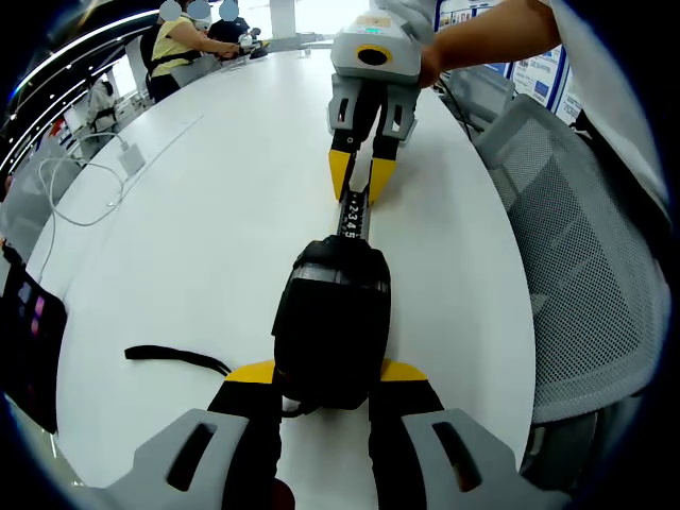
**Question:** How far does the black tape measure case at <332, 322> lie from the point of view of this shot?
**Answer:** 2.9 inches

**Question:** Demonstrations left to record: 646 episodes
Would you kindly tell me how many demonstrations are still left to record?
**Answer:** 646 episodes

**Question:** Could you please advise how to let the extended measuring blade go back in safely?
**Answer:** Slowly, without letting it snap back

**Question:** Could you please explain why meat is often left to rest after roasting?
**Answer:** Resting helps the meat hold on to its juices when it is carved.

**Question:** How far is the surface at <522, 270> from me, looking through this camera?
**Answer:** 7.4 inches

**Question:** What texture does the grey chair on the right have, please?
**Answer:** A mesh with many tiny holes

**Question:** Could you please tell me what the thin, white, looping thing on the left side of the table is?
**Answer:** A white cable

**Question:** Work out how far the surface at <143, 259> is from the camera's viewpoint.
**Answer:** 7.5 inches

